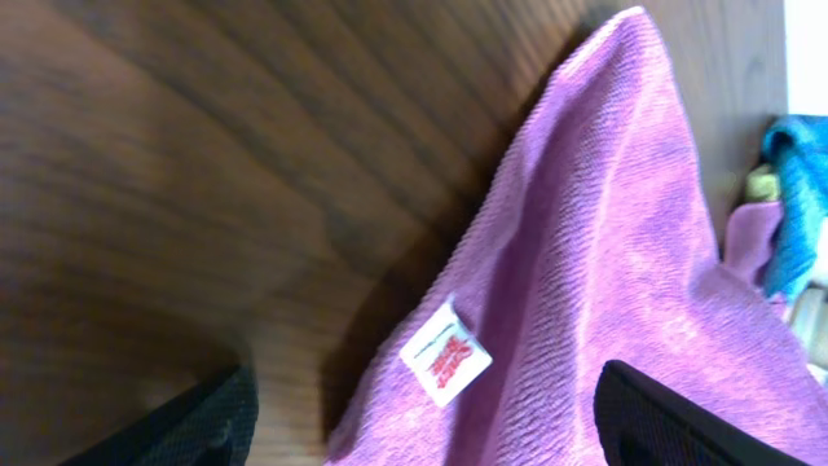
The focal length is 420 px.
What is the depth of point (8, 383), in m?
0.069
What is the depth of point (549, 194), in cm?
14.7
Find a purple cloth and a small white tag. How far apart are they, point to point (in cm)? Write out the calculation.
Purple cloth: pixel (585, 273), depth ≈ 14.0 cm
Small white tag: pixel (444, 355), depth ≈ 13.2 cm
Offset in the image plane ≈ 5.4 cm
Depth offset = 14.0 - 13.2 = 0.8 cm
Distance = √(offset in the image plane² + depth offset²) = √(5.4² + 0.8²) = 5.5 cm
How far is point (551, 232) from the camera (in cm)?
14.3
